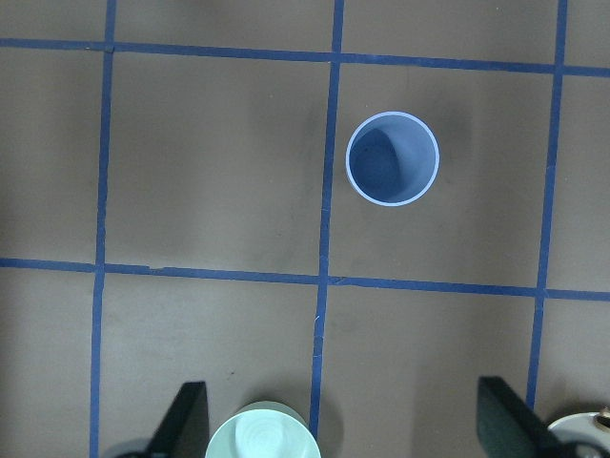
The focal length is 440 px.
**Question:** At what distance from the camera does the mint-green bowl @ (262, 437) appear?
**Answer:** 49.1 centimeters

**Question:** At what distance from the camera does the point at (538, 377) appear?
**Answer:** 48.7 centimeters

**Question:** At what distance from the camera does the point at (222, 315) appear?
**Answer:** 48.5 centimeters

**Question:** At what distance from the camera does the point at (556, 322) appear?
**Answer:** 48.3 centimeters

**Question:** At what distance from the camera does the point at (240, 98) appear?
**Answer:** 47.0 centimeters

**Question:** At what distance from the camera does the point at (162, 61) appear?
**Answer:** 46.8 centimeters

